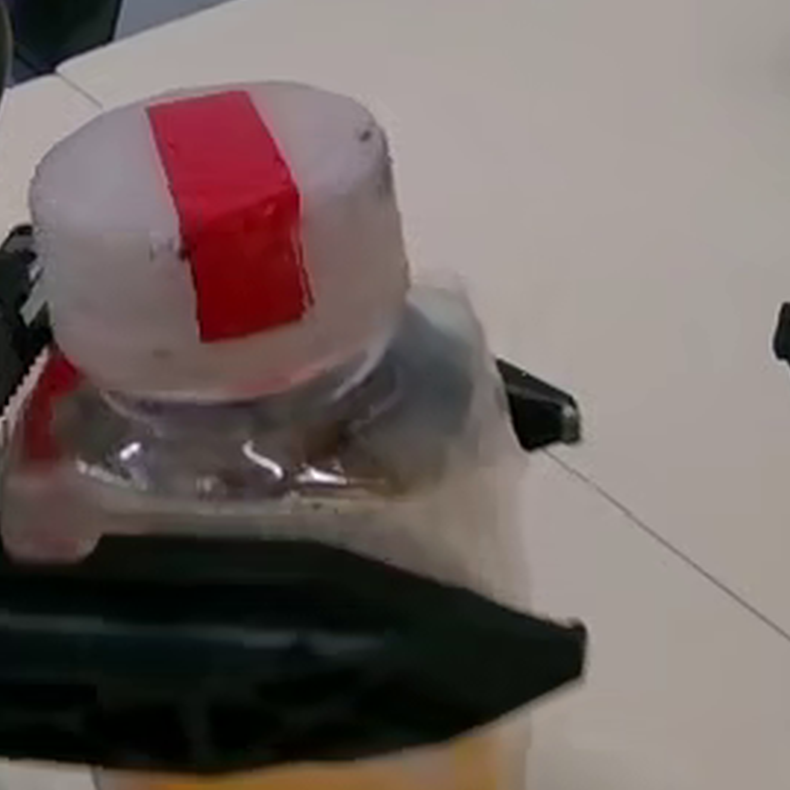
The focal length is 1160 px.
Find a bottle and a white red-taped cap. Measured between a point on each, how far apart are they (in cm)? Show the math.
Bottle: at (254, 377), depth ≈ 11.0 cm
White red-taped cap: at (221, 254), depth ≈ 10.5 cm
Offset across the image ≈ 1.2 cm
Depth offset = 11.0 - 10.5 = 0.5 cm
Total distance = √(offset across the image² + depth offset²) = √(1.2² + 0.5²) = 1.3 cm
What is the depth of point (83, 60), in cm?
73.9
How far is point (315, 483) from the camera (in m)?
0.119
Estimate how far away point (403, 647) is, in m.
0.108
